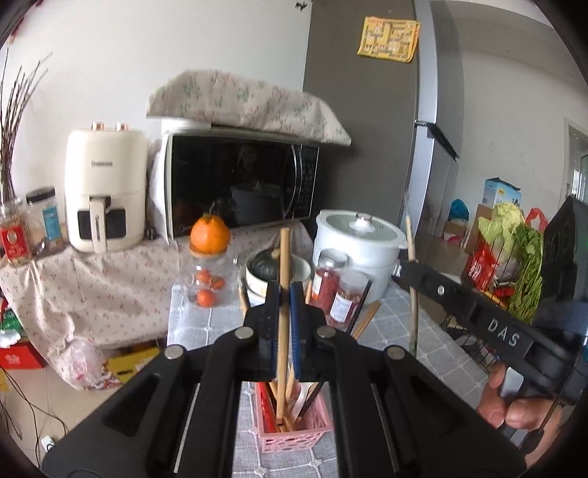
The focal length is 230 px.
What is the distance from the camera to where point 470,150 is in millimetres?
1907

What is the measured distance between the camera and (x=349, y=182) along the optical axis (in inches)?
31.73

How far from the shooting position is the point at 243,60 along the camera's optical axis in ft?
2.29

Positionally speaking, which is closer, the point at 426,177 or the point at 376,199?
the point at 426,177

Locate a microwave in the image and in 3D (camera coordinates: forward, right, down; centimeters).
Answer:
(239,184), at (54.9, -11.2, -11.9)

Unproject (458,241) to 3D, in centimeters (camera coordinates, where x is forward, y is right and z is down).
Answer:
(205.6, 202.7, 10.6)

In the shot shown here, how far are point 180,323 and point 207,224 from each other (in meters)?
0.21

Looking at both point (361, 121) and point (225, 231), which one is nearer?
point (225, 231)

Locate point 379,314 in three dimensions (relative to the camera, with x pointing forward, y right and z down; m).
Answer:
(0.488, 0.232, 0.200)

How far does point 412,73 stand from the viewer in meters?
0.52

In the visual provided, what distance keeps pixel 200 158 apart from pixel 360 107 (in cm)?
60.0

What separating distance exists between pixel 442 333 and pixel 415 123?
611 millimetres

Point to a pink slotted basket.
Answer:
(294, 428)

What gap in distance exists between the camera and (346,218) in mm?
579

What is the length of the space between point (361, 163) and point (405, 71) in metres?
0.39

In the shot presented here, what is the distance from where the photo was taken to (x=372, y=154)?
2.340 ft

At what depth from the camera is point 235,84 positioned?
1.379ft

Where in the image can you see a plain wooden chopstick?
(283, 265)

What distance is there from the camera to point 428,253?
0.99 meters

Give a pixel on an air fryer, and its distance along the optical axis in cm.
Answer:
(105,188), 37.2 cm

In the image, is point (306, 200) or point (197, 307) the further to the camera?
point (306, 200)
